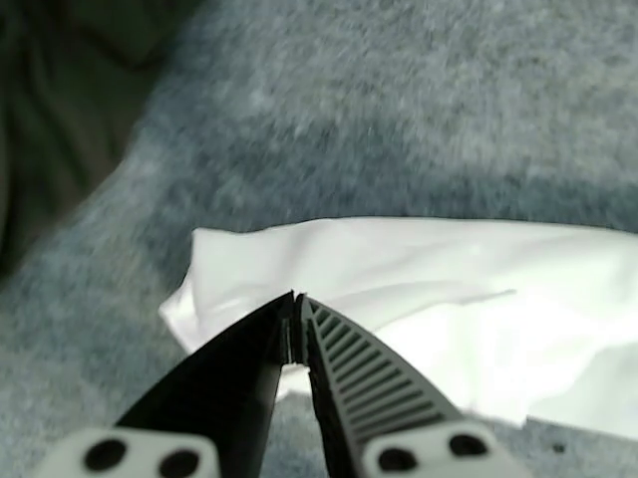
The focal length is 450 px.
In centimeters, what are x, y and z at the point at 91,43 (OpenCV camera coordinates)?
(-6.3, -5.5, 13.1)

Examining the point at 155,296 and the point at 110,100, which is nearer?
the point at 110,100

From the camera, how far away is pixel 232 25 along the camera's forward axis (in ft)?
0.44

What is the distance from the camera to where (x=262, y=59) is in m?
0.14

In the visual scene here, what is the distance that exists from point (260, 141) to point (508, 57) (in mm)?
80

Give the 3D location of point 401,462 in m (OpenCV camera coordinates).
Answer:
(0.014, 0.036, 0.072)

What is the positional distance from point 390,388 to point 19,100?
0.14 metres

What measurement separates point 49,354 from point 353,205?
156 mm

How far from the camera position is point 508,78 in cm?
13.8

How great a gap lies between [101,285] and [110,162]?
2.23 inches

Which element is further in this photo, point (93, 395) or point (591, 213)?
point (93, 395)

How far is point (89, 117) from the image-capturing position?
142mm

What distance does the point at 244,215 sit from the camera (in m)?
0.17

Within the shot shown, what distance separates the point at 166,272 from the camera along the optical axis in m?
0.18

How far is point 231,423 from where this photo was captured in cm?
8.1

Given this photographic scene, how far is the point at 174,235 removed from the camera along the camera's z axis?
0.561ft

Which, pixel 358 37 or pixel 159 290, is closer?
pixel 358 37
